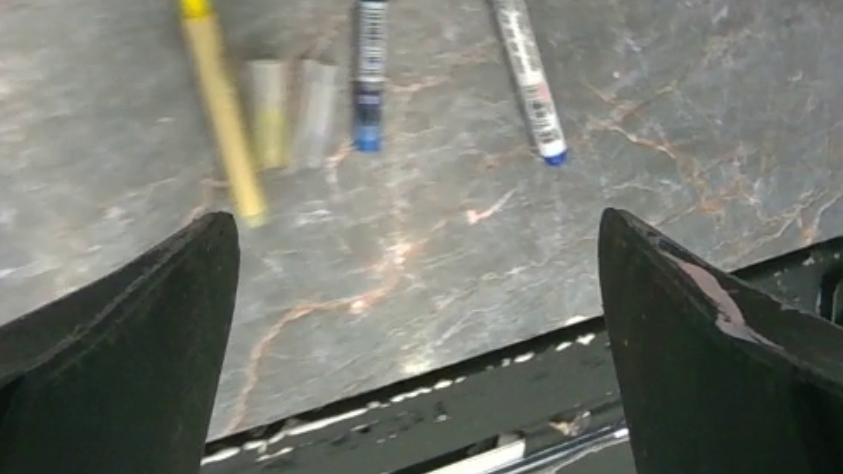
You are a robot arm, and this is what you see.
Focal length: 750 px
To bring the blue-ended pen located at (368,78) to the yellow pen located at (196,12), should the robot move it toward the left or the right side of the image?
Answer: Left
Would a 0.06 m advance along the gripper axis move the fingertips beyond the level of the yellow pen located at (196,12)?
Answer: No
